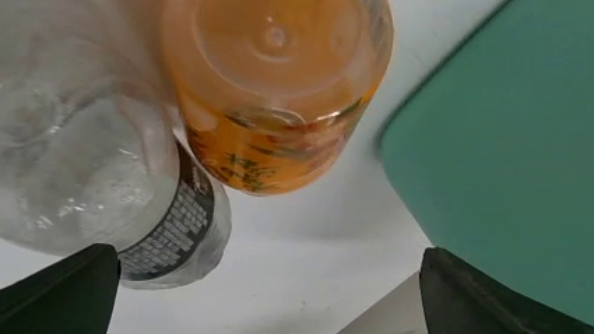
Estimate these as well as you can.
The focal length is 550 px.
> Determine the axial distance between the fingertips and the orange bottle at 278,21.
Roughly 4.8 cm.
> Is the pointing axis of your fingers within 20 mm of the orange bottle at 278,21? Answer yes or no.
No.
